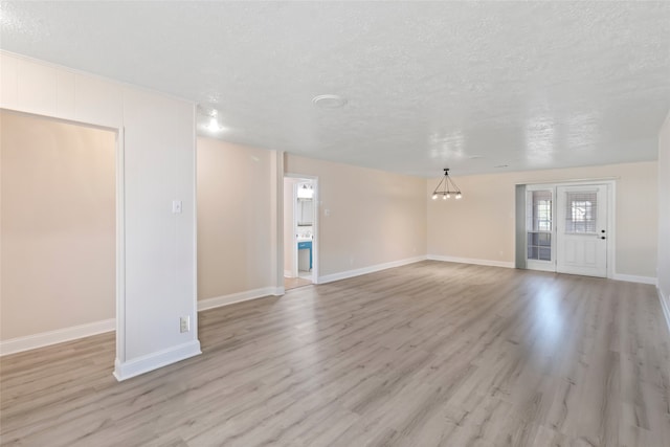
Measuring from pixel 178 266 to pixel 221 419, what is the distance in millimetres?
1473

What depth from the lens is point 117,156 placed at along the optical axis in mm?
2693

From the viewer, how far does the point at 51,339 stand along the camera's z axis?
136 inches

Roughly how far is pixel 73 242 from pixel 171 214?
5.46ft

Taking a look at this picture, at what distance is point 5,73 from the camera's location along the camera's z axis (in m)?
2.18

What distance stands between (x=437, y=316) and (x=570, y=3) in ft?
12.0

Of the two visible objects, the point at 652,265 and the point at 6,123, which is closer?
the point at 6,123

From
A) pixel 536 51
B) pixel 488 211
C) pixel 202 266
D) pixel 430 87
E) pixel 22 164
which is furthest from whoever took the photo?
pixel 488 211

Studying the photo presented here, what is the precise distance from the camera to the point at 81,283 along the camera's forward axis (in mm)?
3695

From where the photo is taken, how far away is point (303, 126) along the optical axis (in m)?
3.96

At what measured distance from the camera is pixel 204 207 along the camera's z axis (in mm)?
4594

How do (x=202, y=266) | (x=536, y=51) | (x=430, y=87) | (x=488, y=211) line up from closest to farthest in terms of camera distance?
(x=536, y=51) → (x=430, y=87) → (x=202, y=266) → (x=488, y=211)

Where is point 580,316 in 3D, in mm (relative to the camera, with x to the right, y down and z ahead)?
(3429, 1301, 4332)

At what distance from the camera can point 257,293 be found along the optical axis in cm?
527

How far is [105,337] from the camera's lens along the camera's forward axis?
12.0 ft

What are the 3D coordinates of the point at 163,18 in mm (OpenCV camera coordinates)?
(-1006, -1206, 1823)

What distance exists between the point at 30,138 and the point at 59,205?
2.46ft

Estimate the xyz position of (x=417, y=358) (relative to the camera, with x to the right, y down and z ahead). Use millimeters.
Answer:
(820, 1347, 3094)

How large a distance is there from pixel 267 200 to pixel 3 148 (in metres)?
3.18

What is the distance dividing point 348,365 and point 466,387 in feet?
3.39

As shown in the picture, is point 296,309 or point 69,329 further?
point 296,309

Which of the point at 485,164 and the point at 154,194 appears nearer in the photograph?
the point at 154,194

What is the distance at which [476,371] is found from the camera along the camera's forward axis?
2842 millimetres
